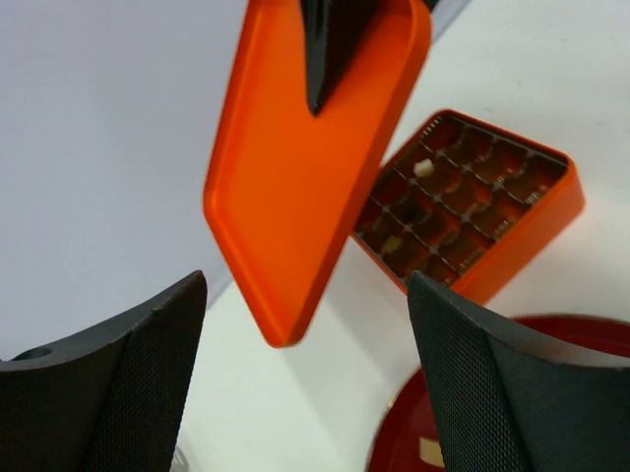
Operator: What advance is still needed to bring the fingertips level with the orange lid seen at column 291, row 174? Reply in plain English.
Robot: Only counting the approach direction, the orange lid seen at column 291, row 174 is forward of the fingertip plane by 0.100 m.
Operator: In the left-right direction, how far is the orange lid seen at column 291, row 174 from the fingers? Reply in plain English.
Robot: The sideways correction needed to align the end effector with the orange lid seen at column 291, row 174 is 0.011 m to the left.
